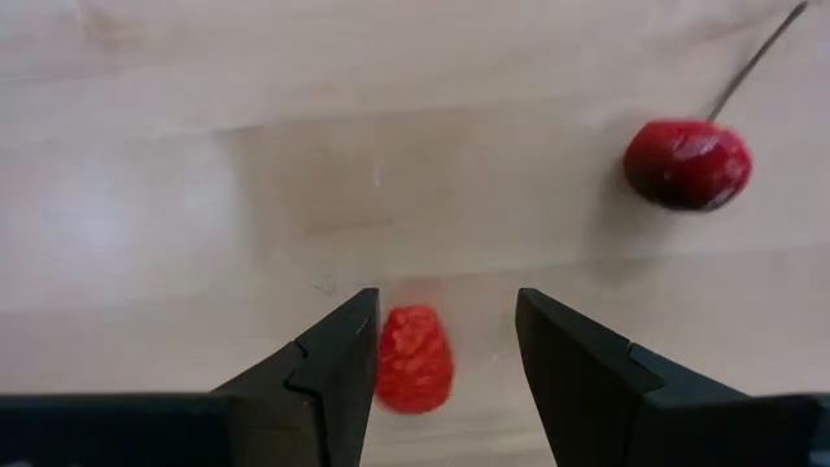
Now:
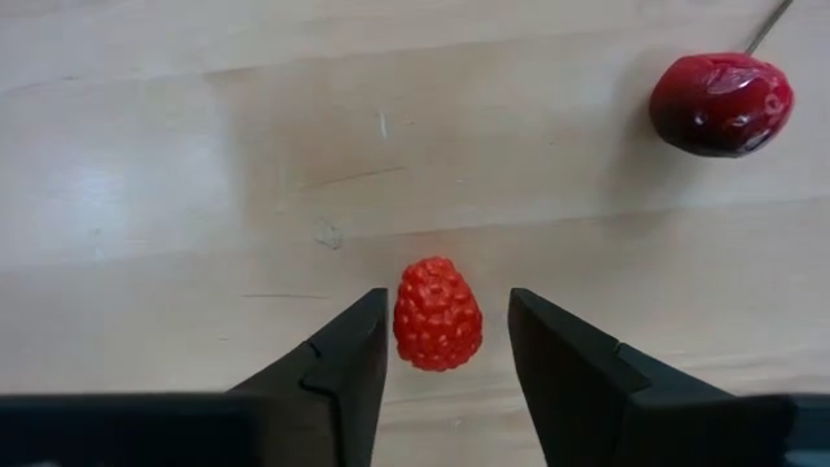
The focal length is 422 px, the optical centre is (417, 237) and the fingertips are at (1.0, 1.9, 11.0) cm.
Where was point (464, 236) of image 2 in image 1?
[451, 282]
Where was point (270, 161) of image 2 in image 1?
[271, 213]
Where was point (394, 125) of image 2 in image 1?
[388, 180]
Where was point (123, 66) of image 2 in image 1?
[135, 124]
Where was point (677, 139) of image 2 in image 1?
[651, 196]
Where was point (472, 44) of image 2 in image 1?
[461, 108]
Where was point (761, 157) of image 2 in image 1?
[730, 211]
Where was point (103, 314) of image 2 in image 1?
[106, 354]
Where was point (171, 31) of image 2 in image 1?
[182, 93]
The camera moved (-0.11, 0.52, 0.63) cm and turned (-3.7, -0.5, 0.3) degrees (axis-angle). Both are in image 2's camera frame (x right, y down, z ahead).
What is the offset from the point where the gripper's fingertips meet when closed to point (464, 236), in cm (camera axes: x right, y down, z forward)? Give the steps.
Match in image 1: (451, 282)
Lens distortion: small
Corrected for the turn = (451, 282) rotated by (3.7, 0.5, -0.3) degrees = (455, 254)
Parallax in y = 254 - 236 = 18 px
Pixels from centre = 254 - 237 = 17 px
Depth = (focal length × move down - pixels from centre × move ahead) / parallax = (422 × 0.52 - 17 × 0.63) / 18 = (219.44 - 10.71) / 18 = 208.73 / 18 = 11.6 cm
Right of the camera = (x - centre x) × depth / focal length = (464 - 417) × 11.6 / 422 = 1.3 cm
Down from the camera = (y - centre y) × depth / focal length = (236 - 237) × 11.6 / 422 = 0.0 cm
Offset = (right, down, depth) - fingertips = (1.3, 0.0, 11.6) - (1.0, 1.9, 11.0) = (0.3, -1.9, 0.6) cm
Would the fingertips close on that exact spot? maybe
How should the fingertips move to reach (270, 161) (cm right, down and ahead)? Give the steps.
Match in image 1: (271, 213)
Lens distortion: small
Corrected for the turn = (271, 213) rotated by (3.7, 0.5, -0.3) degrees = (274, 186)
Parallax in y = 186 - 161 = 25 px
Pixels from centre = 186 - 237 = -51 px
Depth = (focal length × move down - pixels from centre × move ahead) / parallax = (422 × 0.52 - (-51) × 0.63) / 25 = (219.44 - (-32.13)) / 25 = 251.57 / 25 = 10.1 cm
Right of the camera = (x - centre x) × depth / focal length = (270 - 417) × 10.1 / 422 = -3.5 cm
Down from the camera = (y - centre y) × depth / focal length = (161 - 237) × 10.1 / 422 = -1.8 cm
Offset = (right, down, depth) - fingertips = (-3.5, -1.8, 10.1) - (1.0, 1.9, 11.0) = (-4.5, -3.7, -0.9) cm
Would the fingertips close on that exact spot? no
